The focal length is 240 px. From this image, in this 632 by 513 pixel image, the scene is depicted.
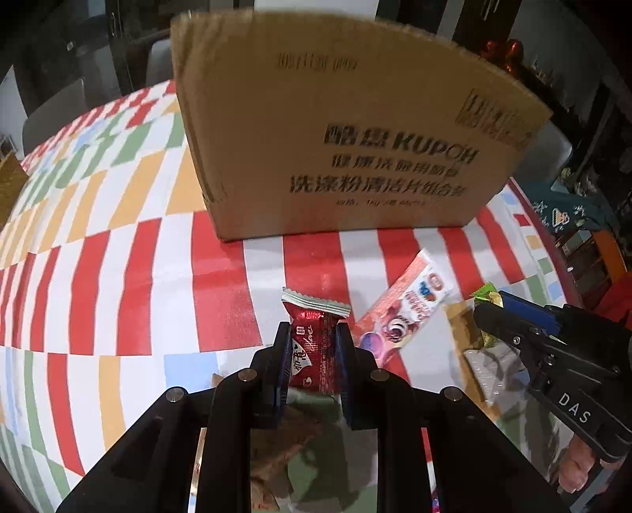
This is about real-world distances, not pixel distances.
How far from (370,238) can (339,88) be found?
0.12m

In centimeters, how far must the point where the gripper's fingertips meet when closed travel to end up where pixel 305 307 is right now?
2.1

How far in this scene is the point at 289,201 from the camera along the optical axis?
0.14m

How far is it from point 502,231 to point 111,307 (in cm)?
39.5

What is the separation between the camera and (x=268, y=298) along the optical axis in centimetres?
15.8

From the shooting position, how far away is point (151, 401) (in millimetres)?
115

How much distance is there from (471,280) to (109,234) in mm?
333

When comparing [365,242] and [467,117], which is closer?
[467,117]

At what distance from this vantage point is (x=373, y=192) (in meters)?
0.15

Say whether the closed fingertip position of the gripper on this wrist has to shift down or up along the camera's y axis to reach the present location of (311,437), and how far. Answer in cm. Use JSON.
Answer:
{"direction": "down", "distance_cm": 5.8}

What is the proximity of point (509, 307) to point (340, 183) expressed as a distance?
140 mm

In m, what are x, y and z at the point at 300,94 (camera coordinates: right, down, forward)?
(-0.005, -0.072, 0.081)

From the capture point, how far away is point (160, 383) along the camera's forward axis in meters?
0.12

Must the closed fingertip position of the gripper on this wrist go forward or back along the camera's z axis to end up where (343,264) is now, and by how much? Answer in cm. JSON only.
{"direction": "forward", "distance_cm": 4.5}

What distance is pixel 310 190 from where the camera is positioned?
0.452ft

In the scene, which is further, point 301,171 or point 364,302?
point 364,302

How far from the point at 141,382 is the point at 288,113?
180 mm

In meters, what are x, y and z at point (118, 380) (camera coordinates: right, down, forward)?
(-0.136, 0.078, 0.115)

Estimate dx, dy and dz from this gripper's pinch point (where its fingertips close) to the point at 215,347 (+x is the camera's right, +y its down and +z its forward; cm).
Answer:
(-6.1, 1.5, 0.9)

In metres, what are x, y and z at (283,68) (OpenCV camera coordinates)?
(-0.011, -0.077, 0.069)

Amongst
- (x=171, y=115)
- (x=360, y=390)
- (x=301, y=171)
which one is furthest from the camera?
(x=171, y=115)

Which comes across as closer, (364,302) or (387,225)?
(364,302)

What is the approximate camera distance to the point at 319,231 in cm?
18.1

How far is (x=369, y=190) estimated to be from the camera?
14.5cm

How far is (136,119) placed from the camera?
26.4 centimetres

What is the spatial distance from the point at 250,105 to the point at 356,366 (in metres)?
0.11

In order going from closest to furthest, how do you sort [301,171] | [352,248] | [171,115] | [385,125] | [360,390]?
[360,390], [385,125], [301,171], [352,248], [171,115]
